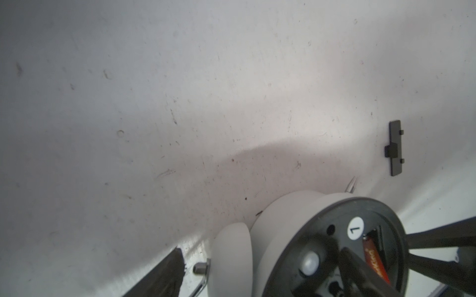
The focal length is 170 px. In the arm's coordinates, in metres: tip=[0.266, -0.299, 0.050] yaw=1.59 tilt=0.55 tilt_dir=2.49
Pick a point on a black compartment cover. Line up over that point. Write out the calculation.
Black compartment cover: at (396, 147)
Spot straight below the gripper: (246, 248)
Offset right in the picture ~ 0.188 m
Offset up in the picture ~ 0.052 m
Picture right, in the arm's axes = (cos(yaw), sin(yaw)) = (cos(1.59), sin(1.59)) = (-0.019, 1.000)
Picture up, in the arm's axes = (-sin(yaw), cos(yaw)) = (-1.000, -0.019)
Move = offset right * picture right + offset up * picture up = 0.188 * (-0.019, 1.000) + 0.052 * (-1.000, -0.019) = (-0.056, 0.187) m
Target = tip + move = (0.266, -0.299) + (-0.056, 0.187) = (0.210, -0.112) m
Length of the move = sqrt((-0.056)**2 + 0.187**2) = 0.195 m
Lined up to begin with (within 0.02 m)? 0.195 >= 0.02, so no
